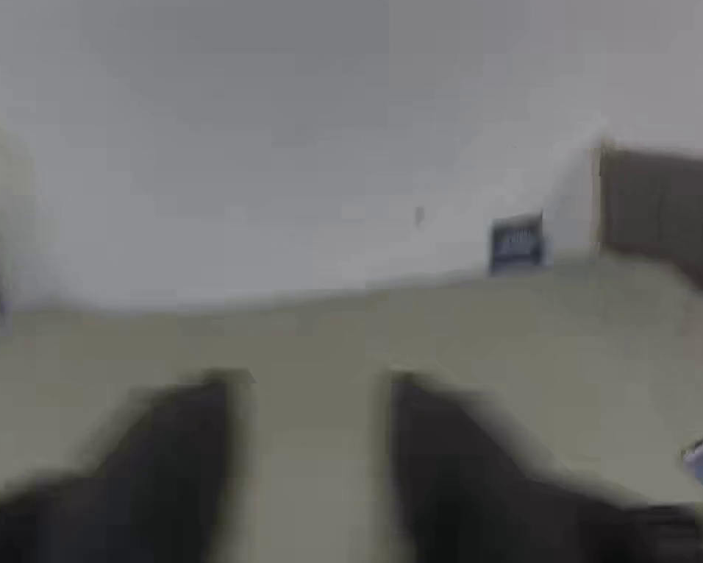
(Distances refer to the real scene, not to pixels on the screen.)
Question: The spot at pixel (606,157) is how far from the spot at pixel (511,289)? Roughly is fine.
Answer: 530 mm

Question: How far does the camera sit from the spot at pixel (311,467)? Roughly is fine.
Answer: 580 mm

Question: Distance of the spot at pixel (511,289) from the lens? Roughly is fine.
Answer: 1077 mm

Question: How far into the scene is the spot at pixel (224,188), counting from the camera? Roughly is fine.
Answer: 1185 mm

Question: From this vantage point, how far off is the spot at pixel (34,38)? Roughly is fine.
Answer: 1002 mm

